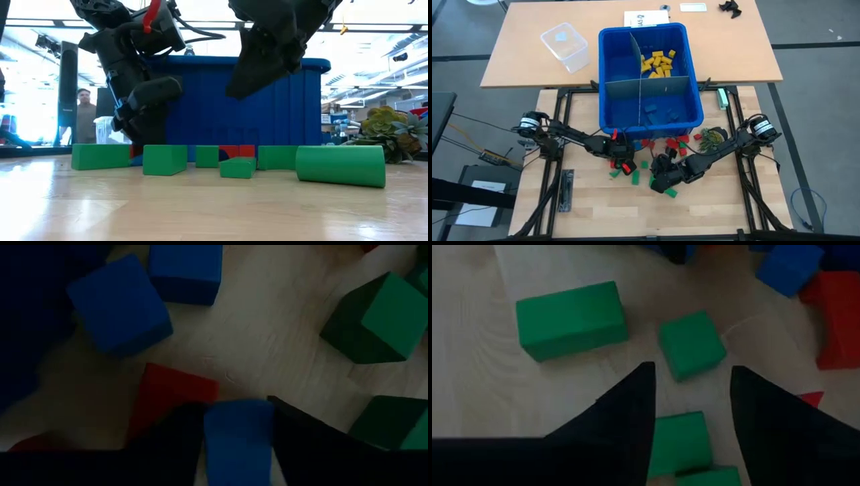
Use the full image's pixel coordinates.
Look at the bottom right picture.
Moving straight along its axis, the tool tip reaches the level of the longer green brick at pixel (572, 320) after 7.9 cm.
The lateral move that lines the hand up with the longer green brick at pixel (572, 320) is 6.4 cm left.
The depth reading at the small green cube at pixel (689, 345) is 19.0 cm.
